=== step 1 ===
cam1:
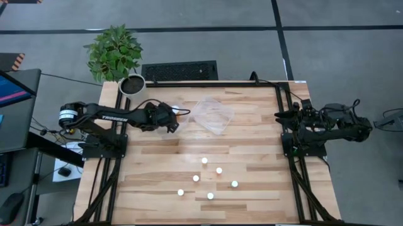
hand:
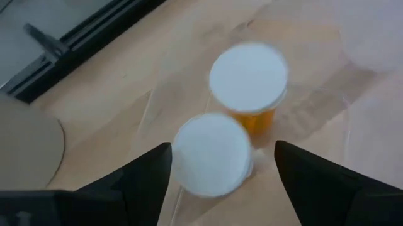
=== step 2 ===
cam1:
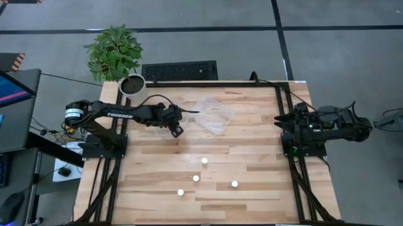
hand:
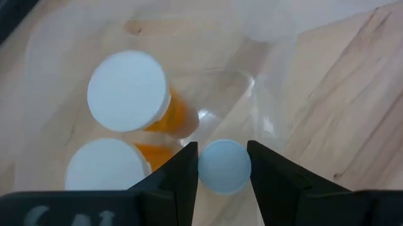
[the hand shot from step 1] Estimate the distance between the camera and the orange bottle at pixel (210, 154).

10.7 centimeters

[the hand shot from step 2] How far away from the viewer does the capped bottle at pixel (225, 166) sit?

9.8 centimeters

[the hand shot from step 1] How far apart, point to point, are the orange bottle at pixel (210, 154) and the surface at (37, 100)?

25.3 centimeters

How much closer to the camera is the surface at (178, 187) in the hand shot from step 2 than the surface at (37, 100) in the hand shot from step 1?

18.5 centimeters

